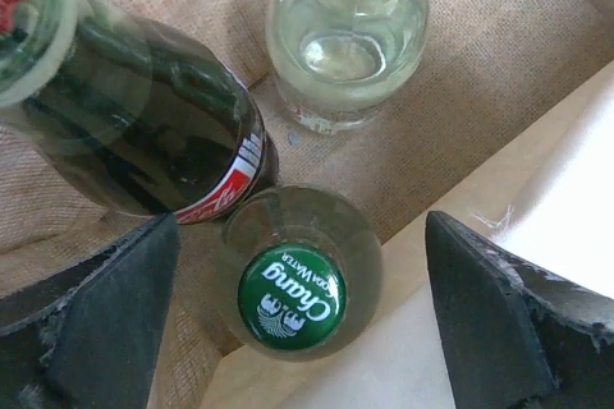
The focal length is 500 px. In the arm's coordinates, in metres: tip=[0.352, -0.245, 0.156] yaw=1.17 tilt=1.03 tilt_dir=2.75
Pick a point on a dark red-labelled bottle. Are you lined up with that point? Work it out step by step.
Dark red-labelled bottle: at (124, 101)
Going straight down, the gripper lands at: (300, 222)
Error right in the picture ≈ -0.032 m
Error up in the picture ≈ 0.021 m
Picture right, in the arm's axes = (cos(yaw), sin(yaw)) = (cos(1.17), sin(1.17)) = (0.390, 0.921)
Picture up, in the arm's axes = (-sin(yaw), cos(yaw)) = (-0.921, 0.390)
Move = error right × picture right + error up × picture up = -0.032 × (0.390, 0.921) + 0.021 × (-0.921, 0.390) = (-0.032, -0.021) m
Target = tip + move = (0.352, -0.245) + (-0.032, -0.021) = (0.320, -0.266) m
Length of the move = √((-0.032)² + (-0.021)²) = 0.038 m
Lined up (within 0.02 m)? 0.038 ≥ 0.02, so no
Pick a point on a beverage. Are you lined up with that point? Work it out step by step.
Beverage: at (346, 24)
Going straight down, the gripper lands at: (300, 222)
Error right in the picture ≈ 0.015 m
Error up in the picture ≈ 0.062 m
Picture right, in the arm's axes = (cos(yaw), sin(yaw)) = (cos(1.17), sin(1.17)) = (0.390, 0.921)
Picture up, in the arm's axes = (-sin(yaw), cos(yaw)) = (-0.921, 0.390)
Move = error right × picture right + error up × picture up = 0.015 × (0.390, 0.921) + 0.062 × (-0.921, 0.390) = (-0.051, 0.038) m
Target = tip + move = (0.352, -0.245) + (-0.051, 0.038) = (0.301, -0.207) m
Length of the move = √((-0.051)² + 0.038²) = 0.064 m
Lined up (within 0.02 m)? 0.064 ≥ 0.02, so no
